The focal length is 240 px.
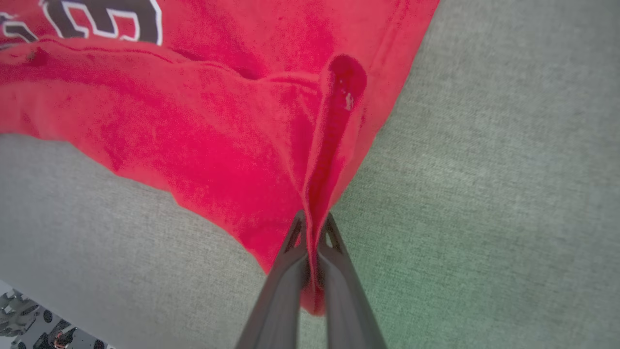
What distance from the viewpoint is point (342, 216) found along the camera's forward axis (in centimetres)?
11.6

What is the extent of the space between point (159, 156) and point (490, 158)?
15.9 cm

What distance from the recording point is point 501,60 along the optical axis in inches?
4.22

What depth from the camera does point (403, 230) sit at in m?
0.11

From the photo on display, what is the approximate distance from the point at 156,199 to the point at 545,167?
7.64 inches

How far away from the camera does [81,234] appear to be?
14.7 centimetres

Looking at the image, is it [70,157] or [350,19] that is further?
[70,157]

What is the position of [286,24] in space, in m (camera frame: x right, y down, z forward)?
(-0.011, -0.070, 0.112)

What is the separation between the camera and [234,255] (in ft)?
0.42

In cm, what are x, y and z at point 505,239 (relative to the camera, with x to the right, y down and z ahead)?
(8.6, 2.9, 10.3)

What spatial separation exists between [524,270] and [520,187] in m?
0.04

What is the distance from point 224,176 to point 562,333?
17.0 cm

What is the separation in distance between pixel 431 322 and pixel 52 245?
23.6 centimetres

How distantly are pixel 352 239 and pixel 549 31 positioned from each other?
0.13 meters

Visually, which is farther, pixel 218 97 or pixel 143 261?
pixel 143 261

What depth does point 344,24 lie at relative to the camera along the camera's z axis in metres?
0.11

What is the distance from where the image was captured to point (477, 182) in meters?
0.11

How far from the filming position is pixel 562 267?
9.9cm

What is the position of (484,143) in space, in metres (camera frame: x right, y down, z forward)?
(0.078, -0.014, 0.106)

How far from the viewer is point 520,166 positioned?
0.10 m
